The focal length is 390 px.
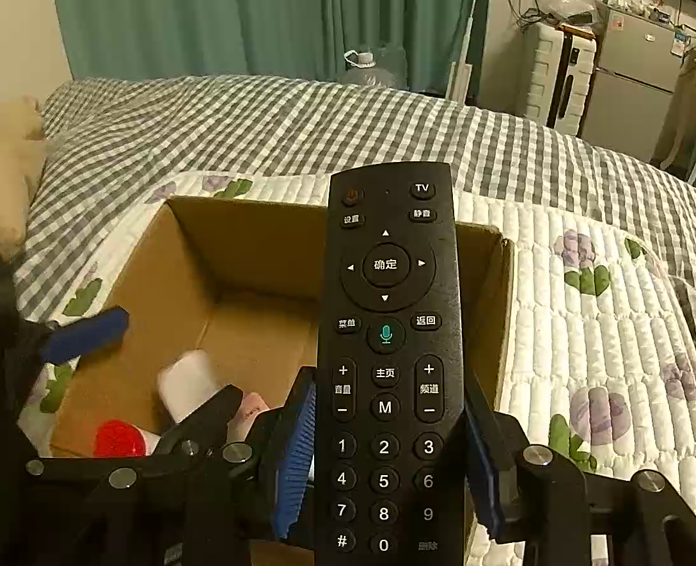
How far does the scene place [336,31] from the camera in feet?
6.369

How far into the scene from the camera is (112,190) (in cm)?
36.8

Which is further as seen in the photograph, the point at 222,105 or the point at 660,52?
the point at 660,52

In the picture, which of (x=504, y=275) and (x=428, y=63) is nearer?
(x=504, y=275)

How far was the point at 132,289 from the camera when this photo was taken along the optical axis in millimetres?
229

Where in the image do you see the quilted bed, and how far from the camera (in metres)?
[612, 333], 0.257 metres

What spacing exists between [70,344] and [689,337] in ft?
1.349

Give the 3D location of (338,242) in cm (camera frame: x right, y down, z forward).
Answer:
(-0.3, -1.2, 12.3)

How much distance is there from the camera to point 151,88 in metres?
0.635

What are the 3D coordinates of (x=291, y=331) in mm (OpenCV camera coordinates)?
(-44, 38, 305)

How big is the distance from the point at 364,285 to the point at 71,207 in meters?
0.386

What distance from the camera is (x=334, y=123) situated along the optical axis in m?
0.465

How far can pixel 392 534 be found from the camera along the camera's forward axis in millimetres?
88

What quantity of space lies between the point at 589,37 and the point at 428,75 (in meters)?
0.998

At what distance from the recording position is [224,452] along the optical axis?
0.253ft

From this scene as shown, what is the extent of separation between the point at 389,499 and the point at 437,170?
0.101m

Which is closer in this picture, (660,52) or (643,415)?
(643,415)

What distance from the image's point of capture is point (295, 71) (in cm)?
185.3

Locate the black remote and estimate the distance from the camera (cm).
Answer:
(388, 397), 10.2 cm
